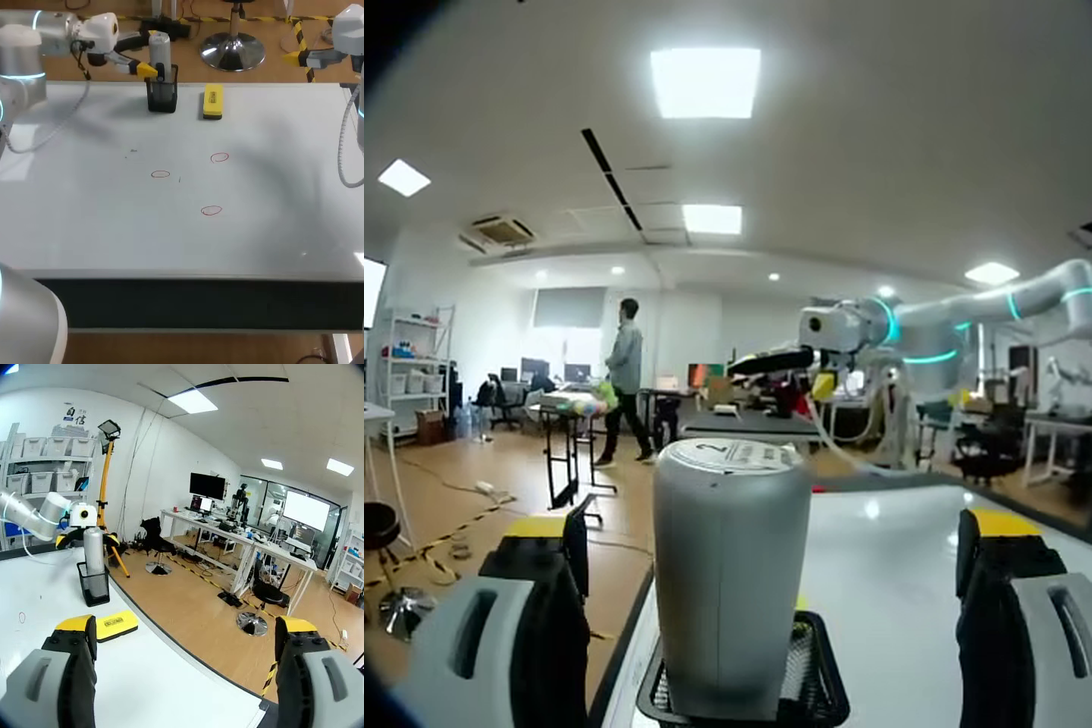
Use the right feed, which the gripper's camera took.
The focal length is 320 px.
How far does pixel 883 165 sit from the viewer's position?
6.205ft

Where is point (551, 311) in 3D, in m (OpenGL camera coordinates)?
(-2.876, 0.846, -4.583)

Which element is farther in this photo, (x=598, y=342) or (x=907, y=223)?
(x=598, y=342)

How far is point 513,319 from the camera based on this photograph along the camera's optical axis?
4.367 meters

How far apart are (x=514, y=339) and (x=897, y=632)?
18.406 ft

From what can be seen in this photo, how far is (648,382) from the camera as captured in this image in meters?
4.688

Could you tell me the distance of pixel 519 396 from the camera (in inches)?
164.27

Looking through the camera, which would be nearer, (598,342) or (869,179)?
(869,179)

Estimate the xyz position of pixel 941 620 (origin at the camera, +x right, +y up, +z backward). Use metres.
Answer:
(0.187, -0.243, -0.176)

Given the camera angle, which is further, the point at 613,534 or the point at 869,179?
the point at 869,179

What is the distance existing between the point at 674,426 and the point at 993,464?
3505mm

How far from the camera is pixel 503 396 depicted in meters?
4.004

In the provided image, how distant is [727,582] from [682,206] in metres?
3.296

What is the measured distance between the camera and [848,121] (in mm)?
1527

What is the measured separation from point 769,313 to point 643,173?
3026mm

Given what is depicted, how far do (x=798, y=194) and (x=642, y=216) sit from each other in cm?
163.0

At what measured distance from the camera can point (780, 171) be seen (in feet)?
7.357

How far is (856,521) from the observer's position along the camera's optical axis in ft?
1.473

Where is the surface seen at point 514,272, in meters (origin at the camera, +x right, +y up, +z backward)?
(-3.403, 1.434, -4.095)

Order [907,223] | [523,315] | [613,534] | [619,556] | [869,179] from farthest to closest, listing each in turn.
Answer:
[523,315], [907,223], [869,179], [613,534], [619,556]

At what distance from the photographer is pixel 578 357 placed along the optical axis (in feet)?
15.095

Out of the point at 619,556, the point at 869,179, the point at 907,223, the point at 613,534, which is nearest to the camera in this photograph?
the point at 619,556

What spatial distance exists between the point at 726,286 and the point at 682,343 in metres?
1.106
